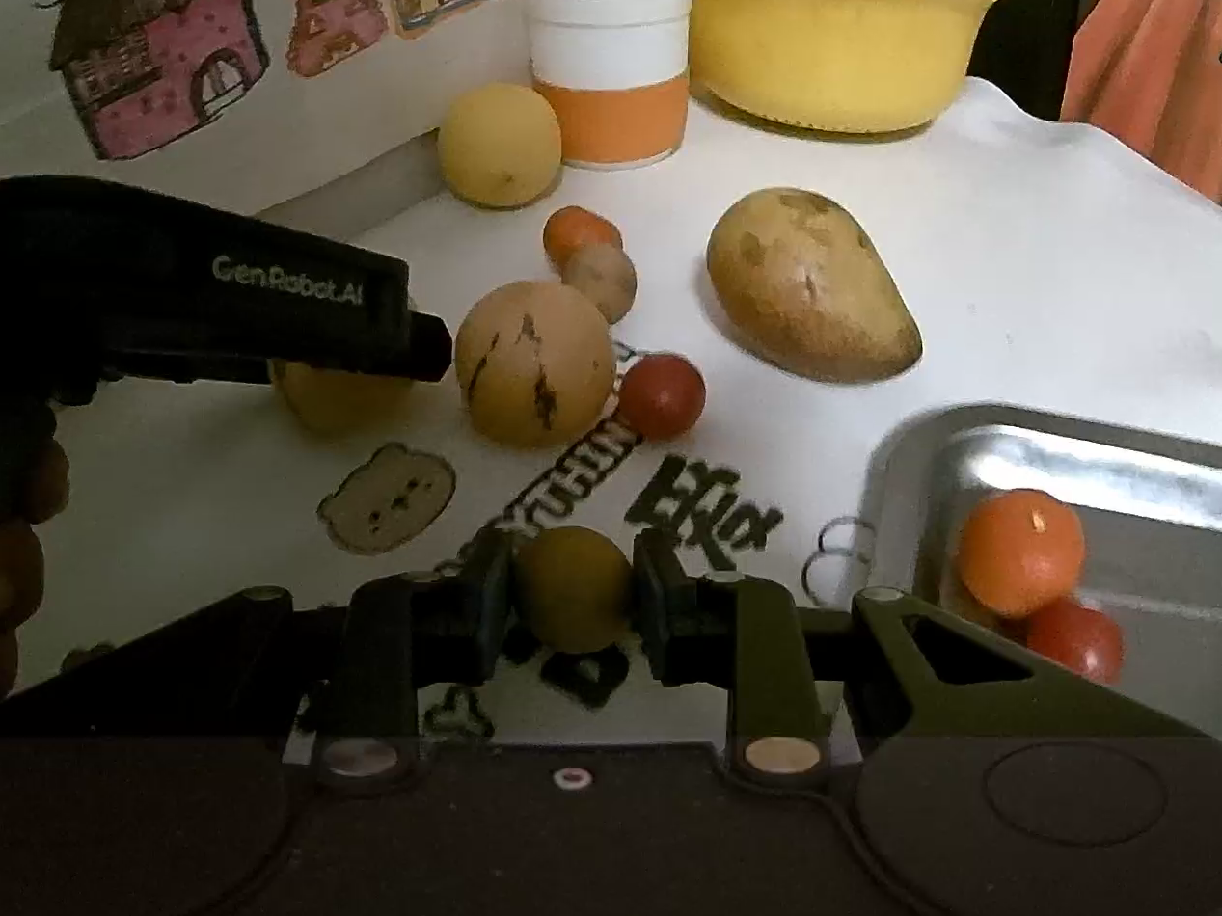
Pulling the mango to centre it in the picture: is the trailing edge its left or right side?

right

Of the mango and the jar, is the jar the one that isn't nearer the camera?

yes

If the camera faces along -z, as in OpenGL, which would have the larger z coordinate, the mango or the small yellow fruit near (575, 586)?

the small yellow fruit

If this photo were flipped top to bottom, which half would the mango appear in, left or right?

right

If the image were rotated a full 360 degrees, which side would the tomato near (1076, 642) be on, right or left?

right

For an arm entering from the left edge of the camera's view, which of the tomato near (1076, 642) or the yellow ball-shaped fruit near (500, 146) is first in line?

the yellow ball-shaped fruit

